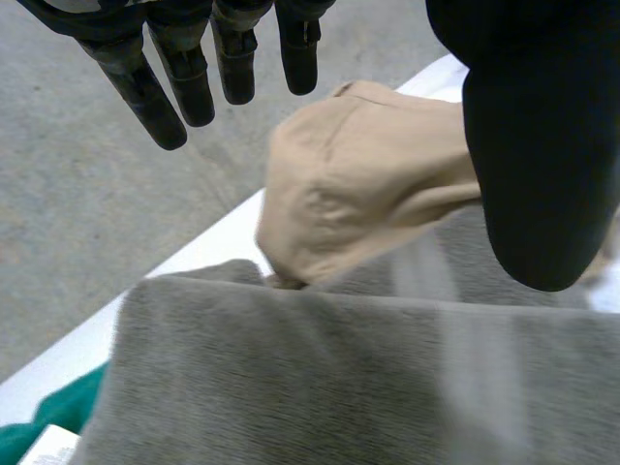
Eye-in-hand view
As far as I can tell, point <125, 198> is 618 millimeters from the camera.
In this image, the depth of point <58, 77> is roughly 543 millimeters.
The camera is separated from point <19, 29> by 513 millimeters.
